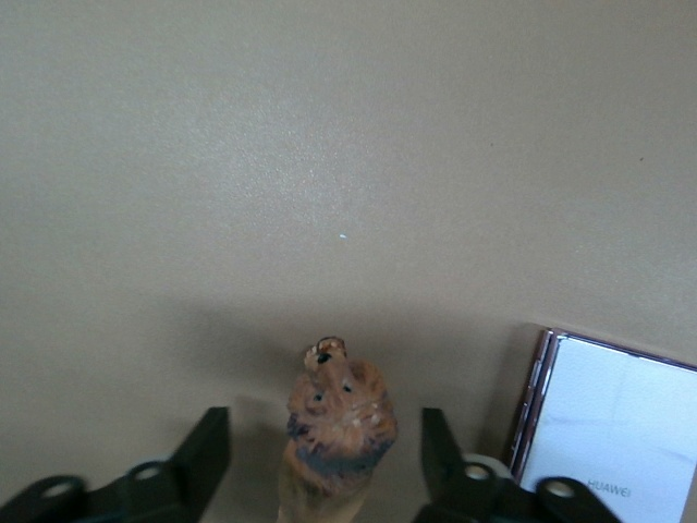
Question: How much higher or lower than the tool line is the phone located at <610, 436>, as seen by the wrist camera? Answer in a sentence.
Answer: For the arm to point straight at the phone located at <610, 436>, its up/down shift in the gripper's own frame is 1.1 centimetres down.

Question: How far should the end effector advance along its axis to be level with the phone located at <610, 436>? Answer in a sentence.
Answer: To be level with the phone located at <610, 436>, the gripper must still advance 1.2 centimetres.

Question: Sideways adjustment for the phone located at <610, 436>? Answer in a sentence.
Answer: The left/right displacement of the phone located at <610, 436> relative to the tool tip is 12.0 centimetres right.

